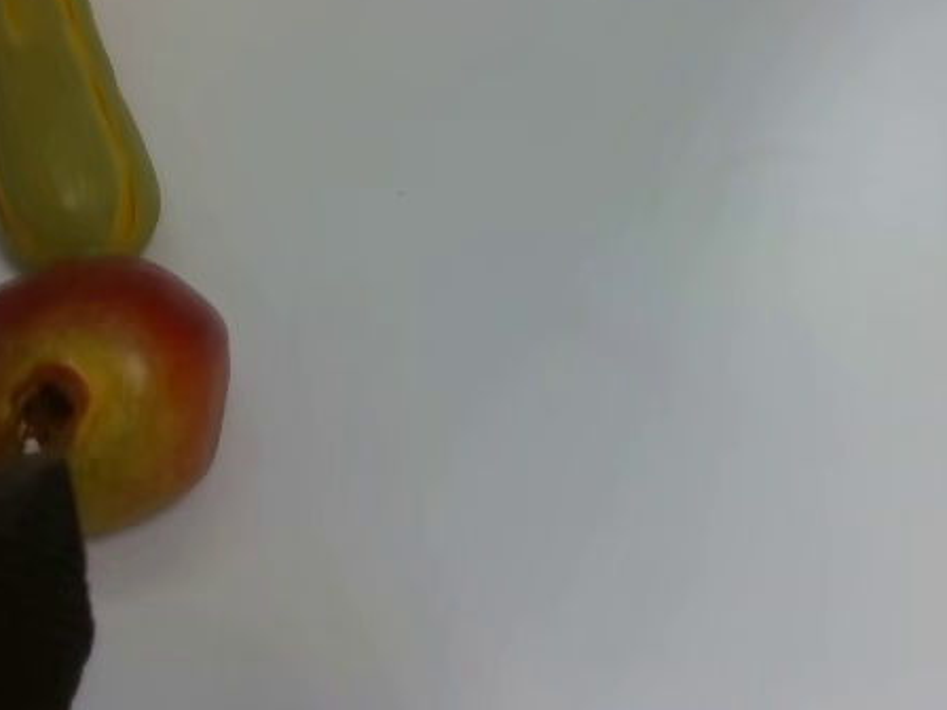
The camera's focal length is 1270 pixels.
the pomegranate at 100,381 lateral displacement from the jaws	13 centimetres left
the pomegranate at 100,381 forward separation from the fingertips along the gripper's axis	19 centimetres
